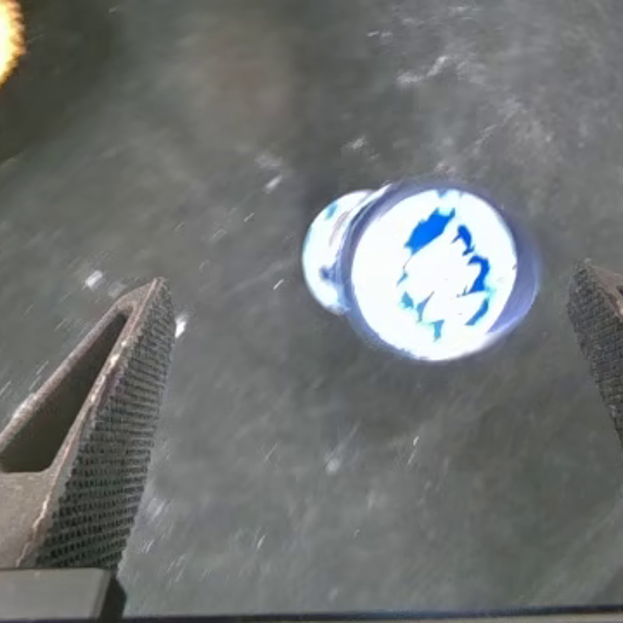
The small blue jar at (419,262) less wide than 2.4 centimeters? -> no
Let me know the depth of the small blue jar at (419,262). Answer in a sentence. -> The camera sees the small blue jar at (419,262) at a depth of 5.8 inches.
